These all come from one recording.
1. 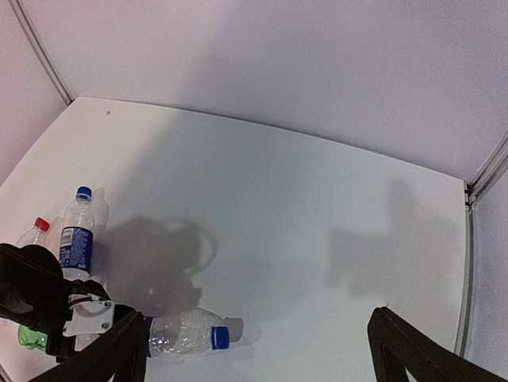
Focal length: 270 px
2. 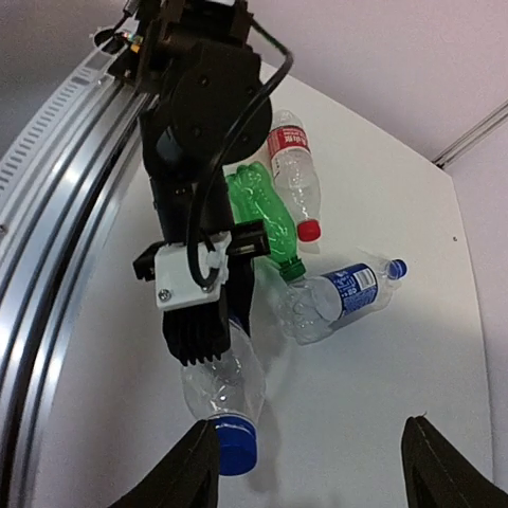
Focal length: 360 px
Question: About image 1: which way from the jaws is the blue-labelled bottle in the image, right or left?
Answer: left

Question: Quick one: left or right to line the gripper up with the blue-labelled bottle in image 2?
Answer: right

